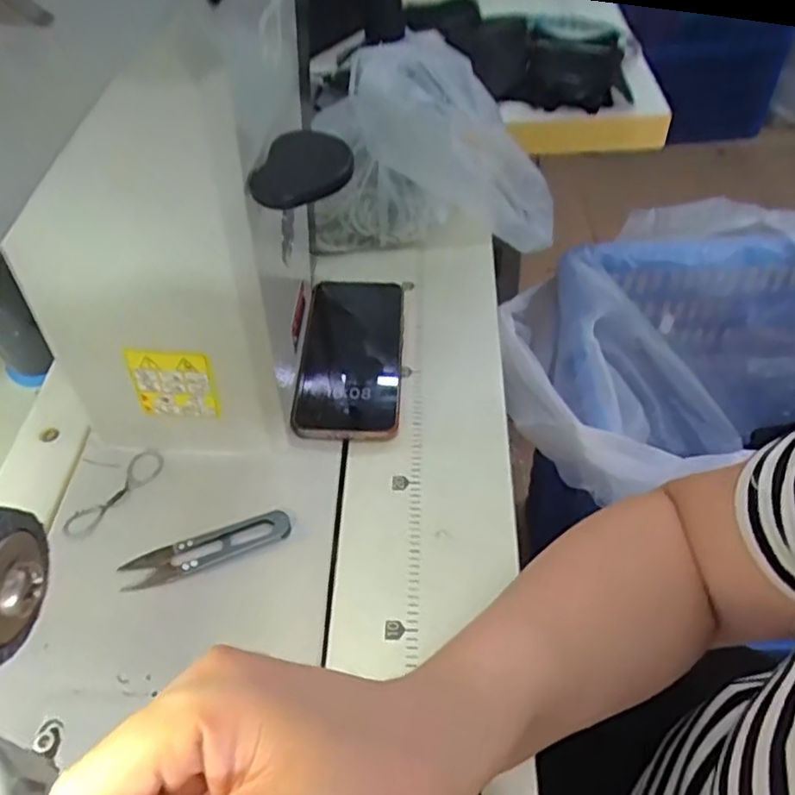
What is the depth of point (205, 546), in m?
0.398
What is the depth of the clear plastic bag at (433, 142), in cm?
52.7
